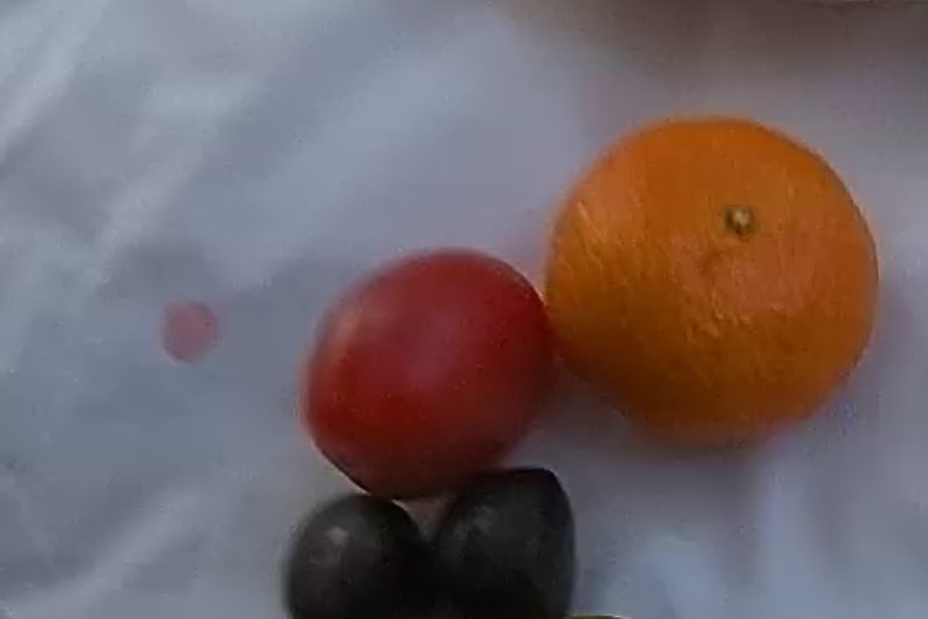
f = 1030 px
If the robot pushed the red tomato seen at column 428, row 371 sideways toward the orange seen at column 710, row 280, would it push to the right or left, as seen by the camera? Right
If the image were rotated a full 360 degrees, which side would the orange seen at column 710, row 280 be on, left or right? Right
